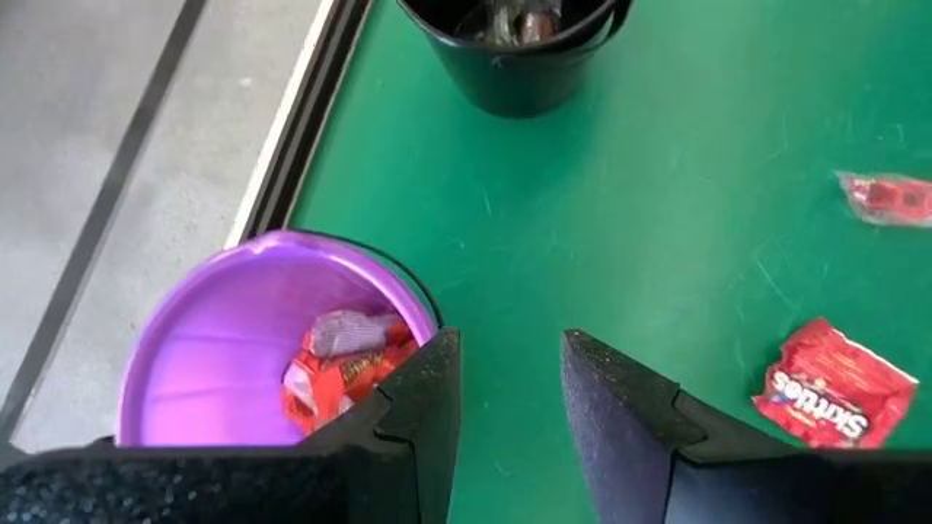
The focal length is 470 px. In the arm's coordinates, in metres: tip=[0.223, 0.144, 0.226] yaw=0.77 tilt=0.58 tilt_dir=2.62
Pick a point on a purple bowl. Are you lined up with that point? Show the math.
Purple bowl: at (227, 325)
Spot straight below the gripper: (544, 358)
Gap right in the picture ≈ -0.175 m
Gap up in the picture ≈ 0.019 m
Picture right, in the arm's axes = (cos(yaw), sin(yaw)) = (cos(0.77), sin(0.77)) = (0.718, 0.696)
Picture up, in the arm's axes = (-sin(yaw), cos(yaw)) = (-0.696, 0.718)
Move = gap right × picture right + gap up × picture up = -0.175 × (0.718, 0.696) + 0.019 × (-0.696, 0.718) = (-0.139, -0.108) m
Target = tip + move = (0.223, 0.144) + (-0.139, -0.108) = (0.084, 0.036) m
Length of the move = √((-0.139)² + (-0.108)²) = 0.176 m
Lined up (within 0.02 m)? 0.176 ≥ 0.02, so no
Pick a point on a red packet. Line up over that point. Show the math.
Red packet: at (836, 398)
Spot straight below the gripper: (544, 358)
Gap right in the picture ≈ 0.179 m
Gap up in the picture ≈ -0.026 m
Picture right, in the arm's axes = (cos(yaw), sin(yaw)) = (cos(0.77), sin(0.77)) = (0.718, 0.696)
Picture up, in the arm's axes = (-sin(yaw), cos(yaw)) = (-0.696, 0.718)
Move = gap right × picture right + gap up × picture up = 0.179 × (0.718, 0.696) + (-0.026) × (-0.696, 0.718) = (0.147, 0.106) m
Target = tip + move = (0.223, 0.144) + (0.147, 0.106) = (0.370, 0.250) m
Length of the move = √(0.147² + 0.106²) = 0.181 m
Lined up to begin with (within 0.02 m)? 0.181 ≥ 0.02, so no
